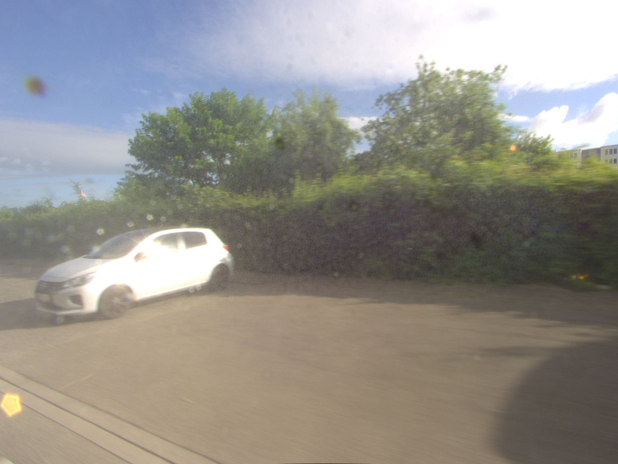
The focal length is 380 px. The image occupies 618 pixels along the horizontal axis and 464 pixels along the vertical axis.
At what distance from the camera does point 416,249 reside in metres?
8.39

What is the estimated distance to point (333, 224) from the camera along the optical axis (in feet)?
30.1

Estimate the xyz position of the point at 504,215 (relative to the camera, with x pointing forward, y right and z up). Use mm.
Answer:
(7693, 4039, 329)

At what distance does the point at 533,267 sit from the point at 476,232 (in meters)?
1.42

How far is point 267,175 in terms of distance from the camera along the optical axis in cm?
1696

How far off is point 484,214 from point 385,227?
2204 mm

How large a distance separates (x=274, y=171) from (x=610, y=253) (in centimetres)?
1267

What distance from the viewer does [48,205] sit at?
21855 millimetres

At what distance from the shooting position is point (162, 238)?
820cm

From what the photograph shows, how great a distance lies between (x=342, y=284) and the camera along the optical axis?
27.8 feet

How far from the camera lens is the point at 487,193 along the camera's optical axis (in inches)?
310

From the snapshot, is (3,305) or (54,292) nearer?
(54,292)

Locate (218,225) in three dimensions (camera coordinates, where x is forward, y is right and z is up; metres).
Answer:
(12.07, -2.84, 0.18)

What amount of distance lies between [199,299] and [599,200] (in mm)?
7981

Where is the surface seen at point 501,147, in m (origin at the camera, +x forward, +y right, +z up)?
(10.69, 5.50, 2.31)

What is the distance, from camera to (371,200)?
9456 mm

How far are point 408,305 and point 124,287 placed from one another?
5.02 meters

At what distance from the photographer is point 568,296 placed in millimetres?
6246

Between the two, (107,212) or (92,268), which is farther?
(107,212)

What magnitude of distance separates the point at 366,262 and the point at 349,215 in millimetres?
1172

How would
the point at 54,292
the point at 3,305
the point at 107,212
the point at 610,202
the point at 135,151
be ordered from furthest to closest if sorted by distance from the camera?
the point at 135,151
the point at 107,212
the point at 3,305
the point at 610,202
the point at 54,292

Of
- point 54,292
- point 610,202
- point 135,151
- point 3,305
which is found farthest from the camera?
point 135,151
